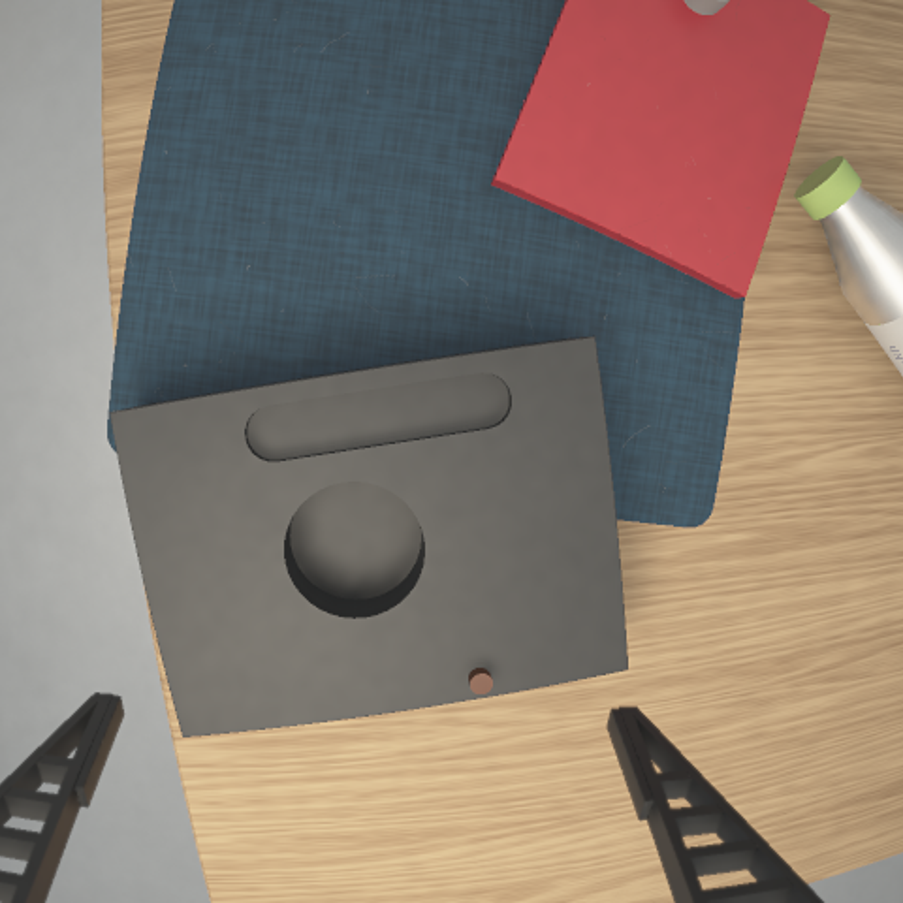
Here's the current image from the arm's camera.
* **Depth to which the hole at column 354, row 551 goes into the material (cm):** 2.4
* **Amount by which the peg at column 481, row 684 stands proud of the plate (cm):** 0.6
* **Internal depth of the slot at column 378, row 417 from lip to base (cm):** 0.6
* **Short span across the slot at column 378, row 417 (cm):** 2.1
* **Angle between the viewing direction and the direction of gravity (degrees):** 9
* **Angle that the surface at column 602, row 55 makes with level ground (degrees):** 0
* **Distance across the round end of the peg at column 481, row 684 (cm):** 0.9
